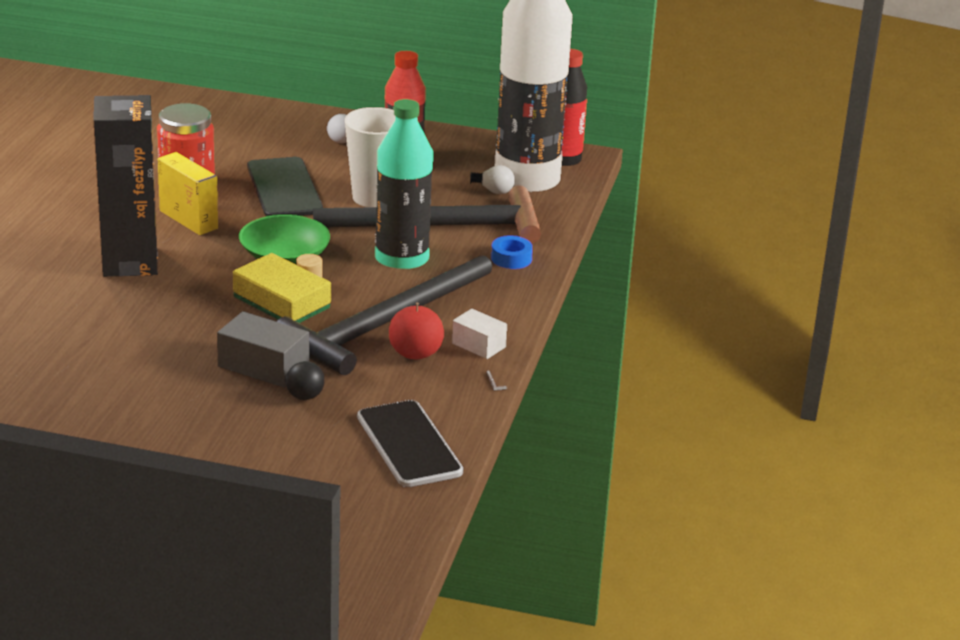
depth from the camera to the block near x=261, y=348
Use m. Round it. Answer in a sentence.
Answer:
The block near x=261, y=348 lies at roughly 2.2 m from the camera.
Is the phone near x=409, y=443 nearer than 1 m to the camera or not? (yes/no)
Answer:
No
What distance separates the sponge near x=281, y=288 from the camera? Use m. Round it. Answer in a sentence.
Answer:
As far as I can tell, the sponge near x=281, y=288 is 2.3 m from the camera.
